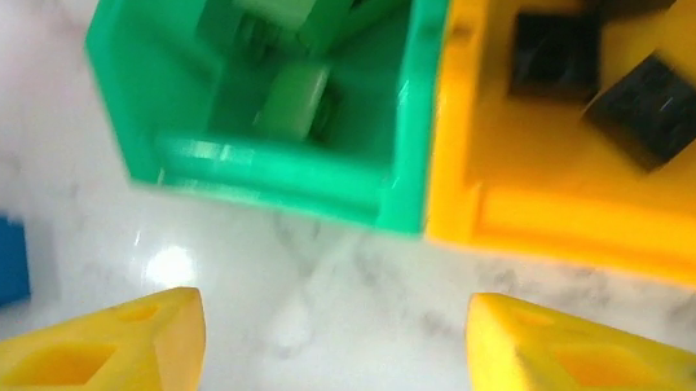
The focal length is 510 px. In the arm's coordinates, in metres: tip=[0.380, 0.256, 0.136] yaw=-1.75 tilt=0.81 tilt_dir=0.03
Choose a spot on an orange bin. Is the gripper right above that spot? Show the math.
Orange bin: at (591, 220)
Spot straight below the gripper: (400, 313)
Gap right in the image ~ 0.064 m
Gap up in the image ~ 0.026 m
Image right, in the arm's axes = (cos(yaw), sin(yaw)) = (cos(-1.75), sin(-1.75)) = (-0.178, -0.984)
Image up, in the arm's axes = (-sin(yaw), cos(yaw)) = (0.984, -0.178)
Move = gap right * image right + gap up * image up = 0.064 * (-0.178, -0.984) + 0.026 * (0.984, -0.178) = (0.014, -0.068) m
New position = tip + move = (0.380, 0.256) + (0.014, -0.068) = (0.394, 0.188) m
Length of the move = sqrt(0.014**2 + (-0.068)**2) = 0.069 m
Lined up (within 0.02 m)? 0.069 >= 0.02, so no
